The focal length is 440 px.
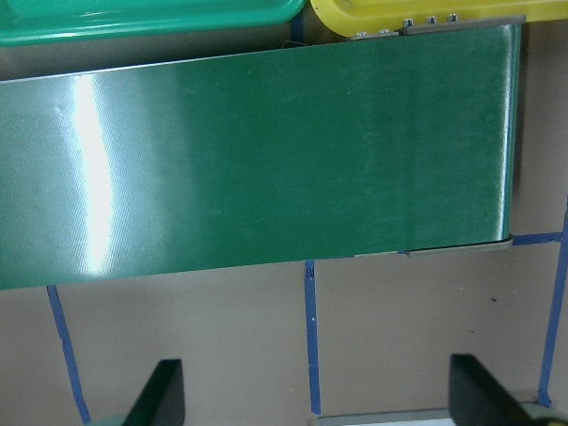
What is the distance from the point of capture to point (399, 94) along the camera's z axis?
11.51 inches

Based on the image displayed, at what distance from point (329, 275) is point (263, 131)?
17.1cm

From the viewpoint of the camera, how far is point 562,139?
14.64 inches

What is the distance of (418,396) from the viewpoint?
1.516ft

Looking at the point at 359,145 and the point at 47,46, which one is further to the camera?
the point at 47,46

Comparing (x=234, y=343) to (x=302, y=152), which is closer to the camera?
(x=302, y=152)

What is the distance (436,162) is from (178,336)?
0.959 ft

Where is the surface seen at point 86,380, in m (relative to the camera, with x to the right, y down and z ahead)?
(-0.204, 0.173, 0.450)

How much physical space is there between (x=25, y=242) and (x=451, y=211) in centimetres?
31.3

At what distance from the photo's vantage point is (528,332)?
437 millimetres

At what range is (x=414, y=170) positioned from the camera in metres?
0.31

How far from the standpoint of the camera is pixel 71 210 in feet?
1.03

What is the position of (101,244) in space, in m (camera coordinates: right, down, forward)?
(-0.135, 0.023, 0.323)

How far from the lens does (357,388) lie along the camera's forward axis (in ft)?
1.50

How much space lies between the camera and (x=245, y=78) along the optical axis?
0.29 meters

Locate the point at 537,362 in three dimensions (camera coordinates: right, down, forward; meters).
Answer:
(0.260, 0.153, 0.450)

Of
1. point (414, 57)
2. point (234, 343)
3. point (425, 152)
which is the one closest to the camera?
point (414, 57)

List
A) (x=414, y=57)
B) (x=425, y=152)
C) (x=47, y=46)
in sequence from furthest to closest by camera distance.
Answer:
(x=47, y=46) > (x=425, y=152) > (x=414, y=57)

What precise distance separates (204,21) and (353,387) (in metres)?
0.37

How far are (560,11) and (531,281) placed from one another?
23.8 centimetres

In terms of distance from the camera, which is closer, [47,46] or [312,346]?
[47,46]

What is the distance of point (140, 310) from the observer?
423 mm

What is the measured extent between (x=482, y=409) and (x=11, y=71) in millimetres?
394
